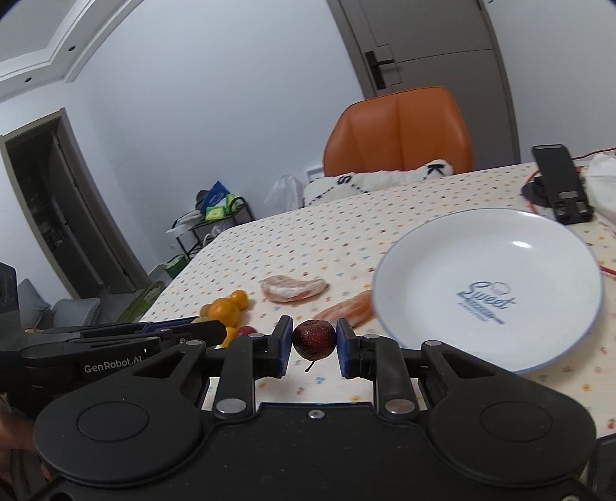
Which is the more distant of the point at [164, 102] and the point at [250, 389]? Answer in JSON. Answer: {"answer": "point at [164, 102]"}
How far back from the lens is the point at [109, 331]? (in meters) Answer in JSON. Answer: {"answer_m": 0.18}
Range to the point at [123, 170]? (in meters) Answer in JSON. Answer: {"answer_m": 2.13}
the point at [286, 334] or the point at [260, 182] nearer to camera
Answer in JSON. Answer: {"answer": "point at [286, 334]"}
Now find how far the point at [109, 331] is from the point at [164, 102]. (in meters) Answer in JSON. Answer: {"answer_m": 2.18}
In this picture, how far from the camera is the point at [350, 79]? (in meters) Answer in JSON. Answer: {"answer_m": 1.44}
